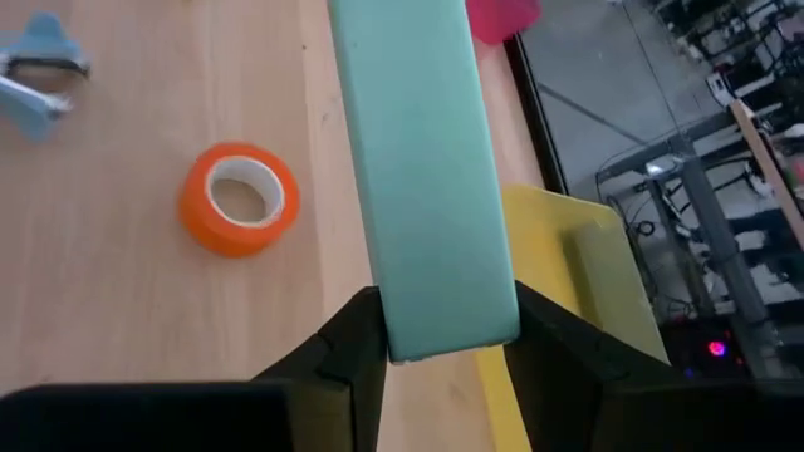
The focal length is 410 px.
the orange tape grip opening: 2.3 inches
